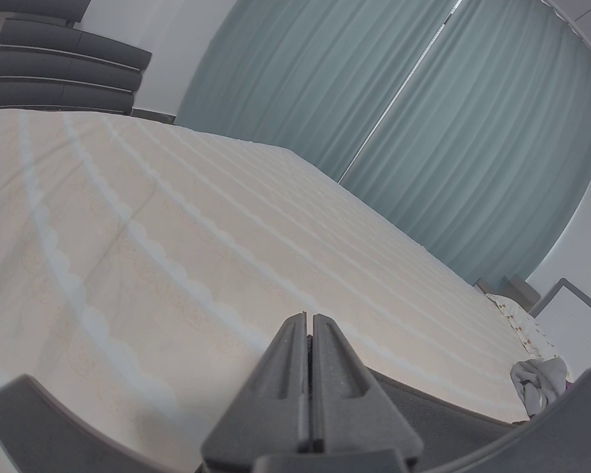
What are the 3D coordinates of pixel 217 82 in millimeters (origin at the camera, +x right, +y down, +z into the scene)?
(-688, -1287, 1405)

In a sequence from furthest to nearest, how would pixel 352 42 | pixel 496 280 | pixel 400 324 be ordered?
pixel 496 280, pixel 352 42, pixel 400 324

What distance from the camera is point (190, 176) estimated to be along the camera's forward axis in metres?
0.291

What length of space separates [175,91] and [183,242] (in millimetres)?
2023

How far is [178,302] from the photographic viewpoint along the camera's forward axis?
0.470ft

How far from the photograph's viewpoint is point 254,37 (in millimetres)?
1173

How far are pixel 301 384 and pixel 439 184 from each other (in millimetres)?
1453

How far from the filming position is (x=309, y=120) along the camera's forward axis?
4.200ft

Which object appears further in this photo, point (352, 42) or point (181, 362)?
point (352, 42)

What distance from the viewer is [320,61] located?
1.112 m

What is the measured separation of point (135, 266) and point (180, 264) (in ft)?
0.127

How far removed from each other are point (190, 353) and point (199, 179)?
0.259m

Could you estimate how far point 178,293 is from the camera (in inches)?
5.86

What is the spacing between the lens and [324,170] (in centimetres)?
135.7

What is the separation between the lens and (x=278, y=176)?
1.783 ft

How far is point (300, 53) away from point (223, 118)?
812mm

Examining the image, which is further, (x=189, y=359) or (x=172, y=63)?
(x=172, y=63)

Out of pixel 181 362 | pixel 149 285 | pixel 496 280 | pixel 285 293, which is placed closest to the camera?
pixel 181 362

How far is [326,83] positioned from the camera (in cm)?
115.5

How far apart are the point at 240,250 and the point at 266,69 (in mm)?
1638

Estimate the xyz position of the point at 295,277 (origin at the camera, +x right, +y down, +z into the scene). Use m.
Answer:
(0.000, 0.049, 0.245)

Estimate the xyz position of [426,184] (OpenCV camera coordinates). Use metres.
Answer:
(0.844, -0.322, 1.145)
